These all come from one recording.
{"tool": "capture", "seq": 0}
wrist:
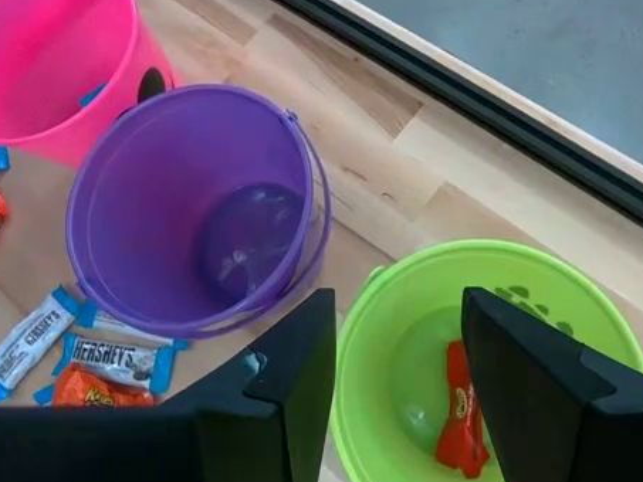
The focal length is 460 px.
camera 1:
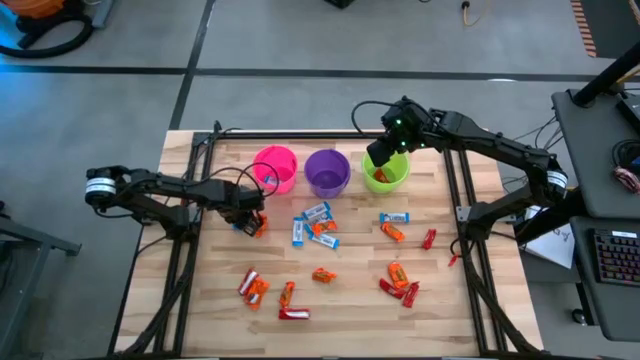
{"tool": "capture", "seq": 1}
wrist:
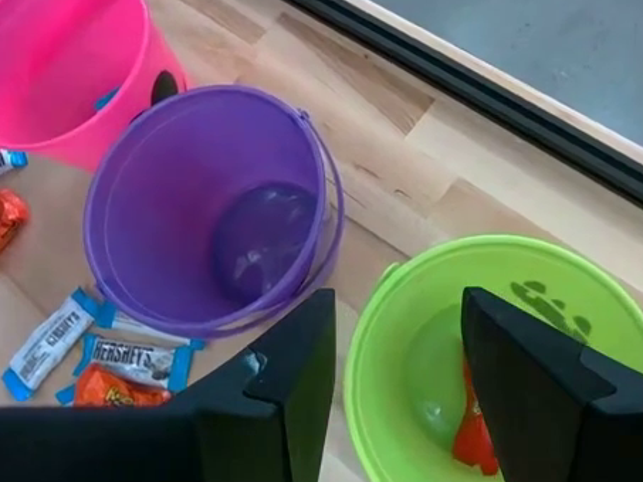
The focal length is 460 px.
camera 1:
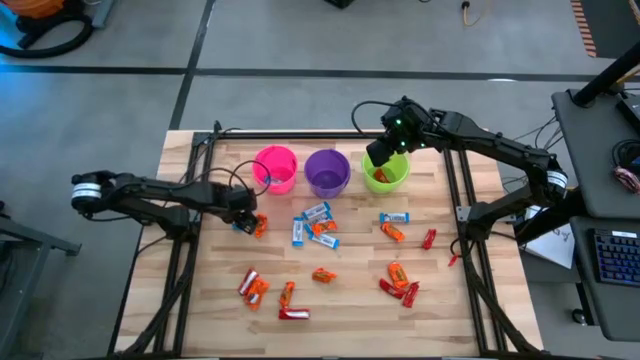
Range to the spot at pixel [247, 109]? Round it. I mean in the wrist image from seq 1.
11 in
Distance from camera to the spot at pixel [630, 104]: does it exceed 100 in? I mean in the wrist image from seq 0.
no
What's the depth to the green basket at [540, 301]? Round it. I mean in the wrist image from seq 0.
10 in
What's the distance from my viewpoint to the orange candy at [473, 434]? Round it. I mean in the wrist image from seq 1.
12 in
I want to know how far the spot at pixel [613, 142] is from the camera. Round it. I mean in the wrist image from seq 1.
12 in
